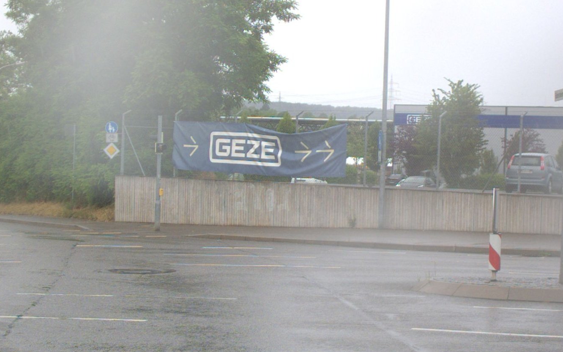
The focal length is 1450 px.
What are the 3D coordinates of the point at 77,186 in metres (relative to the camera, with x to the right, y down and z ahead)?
(-8.51, 0.46, 60.30)

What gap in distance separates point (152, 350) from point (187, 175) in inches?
1285

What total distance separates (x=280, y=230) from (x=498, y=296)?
2071 centimetres

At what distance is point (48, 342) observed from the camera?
1340 centimetres

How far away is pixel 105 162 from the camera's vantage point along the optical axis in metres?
52.8

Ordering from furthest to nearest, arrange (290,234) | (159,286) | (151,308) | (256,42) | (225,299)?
(256,42) > (290,234) > (159,286) > (225,299) > (151,308)

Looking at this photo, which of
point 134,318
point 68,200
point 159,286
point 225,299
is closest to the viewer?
point 134,318

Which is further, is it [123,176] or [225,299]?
[123,176]

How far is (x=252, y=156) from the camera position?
43.5 metres

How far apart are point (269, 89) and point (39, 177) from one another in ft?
72.3

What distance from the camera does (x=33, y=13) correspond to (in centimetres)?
6738

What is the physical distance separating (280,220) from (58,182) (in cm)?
2174

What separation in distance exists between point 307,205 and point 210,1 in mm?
9012

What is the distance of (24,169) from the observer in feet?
230

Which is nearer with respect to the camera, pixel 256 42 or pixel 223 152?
pixel 223 152

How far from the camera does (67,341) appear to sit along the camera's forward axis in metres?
13.4

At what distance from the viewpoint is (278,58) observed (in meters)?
48.7

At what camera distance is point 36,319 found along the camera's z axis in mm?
15611

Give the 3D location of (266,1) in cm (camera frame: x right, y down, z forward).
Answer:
(-54, -598, 5019)

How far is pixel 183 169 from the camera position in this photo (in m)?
49.0

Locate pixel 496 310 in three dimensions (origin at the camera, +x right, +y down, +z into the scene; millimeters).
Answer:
(2984, 1855, 20094)

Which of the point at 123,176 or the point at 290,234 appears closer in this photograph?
the point at 290,234

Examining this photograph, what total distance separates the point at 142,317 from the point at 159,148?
3353cm
